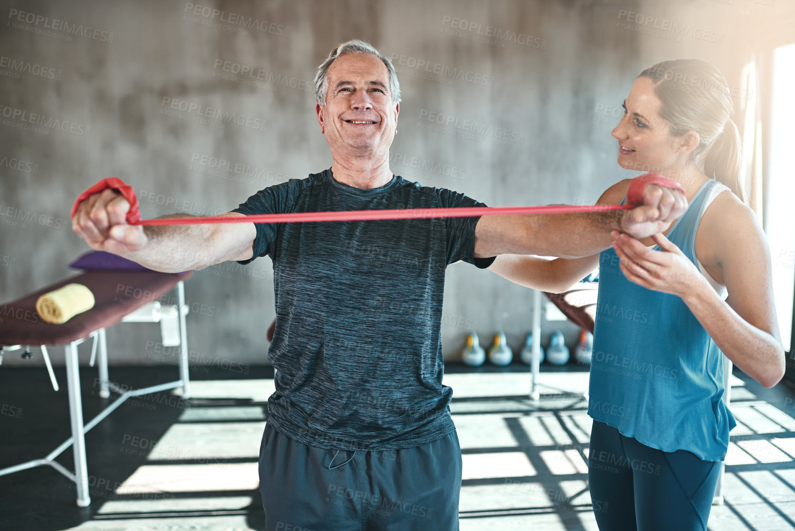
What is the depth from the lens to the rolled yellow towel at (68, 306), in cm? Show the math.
Opposite edges: (38, 315), (91, 291)
Real size across the line of sight ≈ 24.0 cm
Size in the image = √((91 − 38)² + (315 − 291)²) = 58 px
Focal length ≈ 540 px
Distance from the camera = focal length × real size / size in the image = 540 × 24.0 / 58 = 223.4 cm
